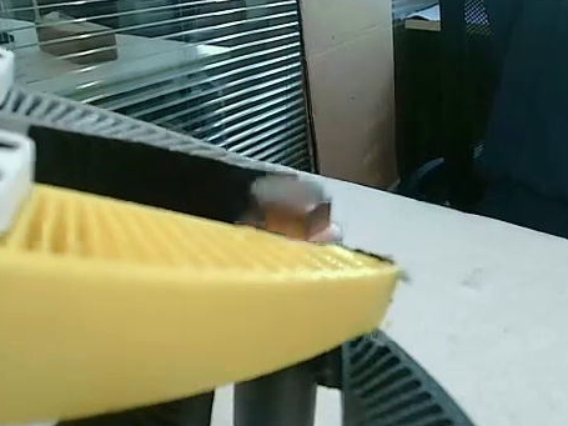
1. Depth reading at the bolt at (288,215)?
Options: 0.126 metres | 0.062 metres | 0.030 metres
0.126 metres
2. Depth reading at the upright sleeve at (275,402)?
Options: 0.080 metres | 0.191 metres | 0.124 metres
0.124 metres
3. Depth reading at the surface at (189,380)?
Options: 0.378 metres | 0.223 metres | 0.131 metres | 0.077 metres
0.077 metres
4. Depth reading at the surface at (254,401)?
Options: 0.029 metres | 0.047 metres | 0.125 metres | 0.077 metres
0.125 metres
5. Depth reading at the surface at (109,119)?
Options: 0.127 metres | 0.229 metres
0.127 metres
